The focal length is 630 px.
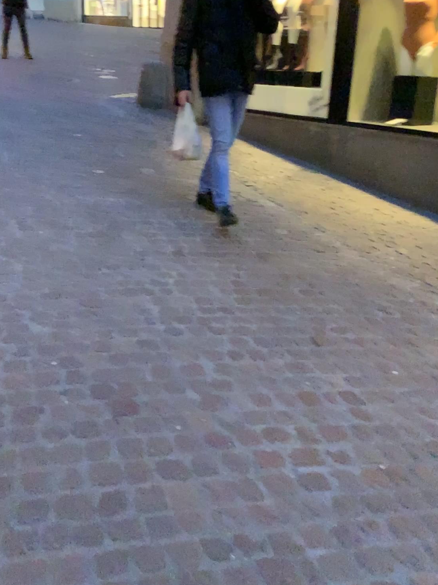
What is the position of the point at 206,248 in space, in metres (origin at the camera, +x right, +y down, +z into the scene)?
(-0.08, -0.26, 3.71)

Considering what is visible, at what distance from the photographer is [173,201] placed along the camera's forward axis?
175 inches

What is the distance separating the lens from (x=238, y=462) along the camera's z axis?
1926mm

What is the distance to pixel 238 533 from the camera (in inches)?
65.2

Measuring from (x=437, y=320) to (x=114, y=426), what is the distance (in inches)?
76.4

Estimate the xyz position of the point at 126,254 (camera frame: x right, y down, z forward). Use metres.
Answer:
(-0.51, -0.21, 3.46)

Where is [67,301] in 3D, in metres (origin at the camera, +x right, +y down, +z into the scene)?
(-0.70, 0.04, 2.85)

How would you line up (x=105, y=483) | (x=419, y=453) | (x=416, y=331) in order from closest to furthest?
(x=105, y=483), (x=419, y=453), (x=416, y=331)

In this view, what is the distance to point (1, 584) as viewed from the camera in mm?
1428

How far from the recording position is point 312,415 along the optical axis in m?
2.24

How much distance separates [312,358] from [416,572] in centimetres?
113

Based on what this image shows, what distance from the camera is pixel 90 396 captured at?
2.15 meters

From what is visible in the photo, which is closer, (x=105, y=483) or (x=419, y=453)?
(x=105, y=483)

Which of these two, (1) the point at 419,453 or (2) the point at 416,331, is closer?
(1) the point at 419,453

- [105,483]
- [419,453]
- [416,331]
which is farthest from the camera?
[416,331]

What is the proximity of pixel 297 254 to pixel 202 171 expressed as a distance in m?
0.82

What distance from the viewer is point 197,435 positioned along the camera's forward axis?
202 centimetres

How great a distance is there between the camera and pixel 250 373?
8.04ft

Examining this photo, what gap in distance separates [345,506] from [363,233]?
2808 mm

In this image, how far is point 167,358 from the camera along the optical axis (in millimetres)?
2460

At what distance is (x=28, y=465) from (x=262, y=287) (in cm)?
177

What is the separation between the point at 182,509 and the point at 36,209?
9.10 feet
